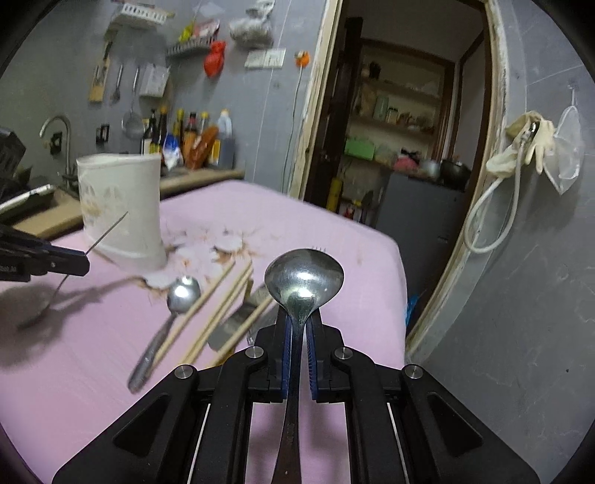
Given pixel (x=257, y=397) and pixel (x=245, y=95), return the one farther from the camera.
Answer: pixel (x=245, y=95)
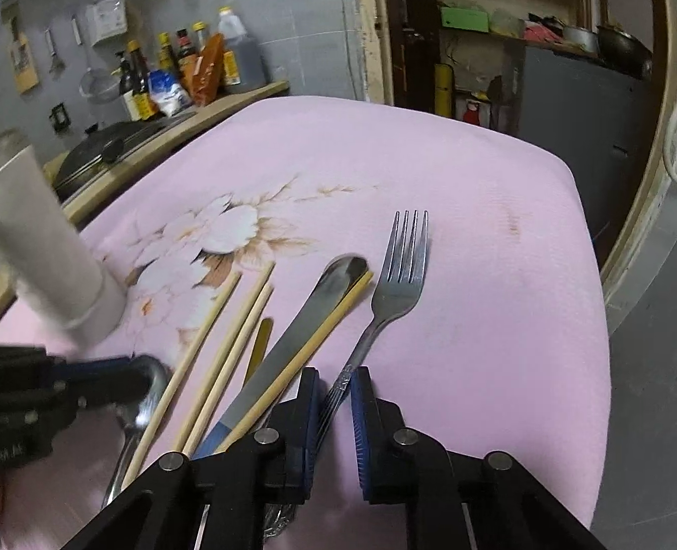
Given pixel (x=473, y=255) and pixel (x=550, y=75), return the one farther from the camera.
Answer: pixel (x=550, y=75)
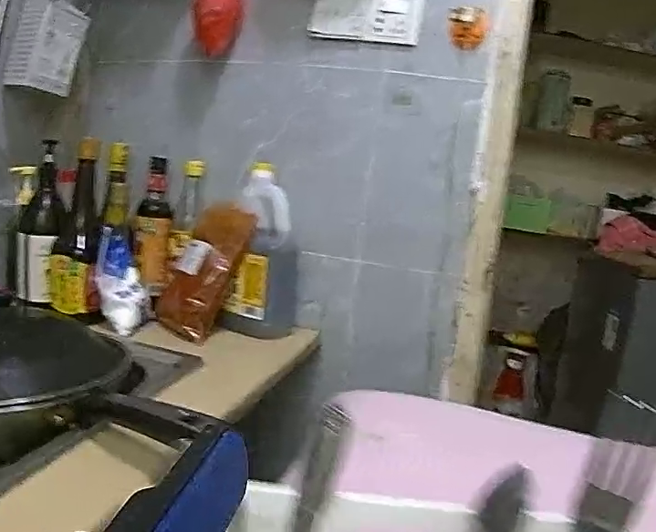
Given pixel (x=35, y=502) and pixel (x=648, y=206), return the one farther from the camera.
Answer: pixel (x=648, y=206)
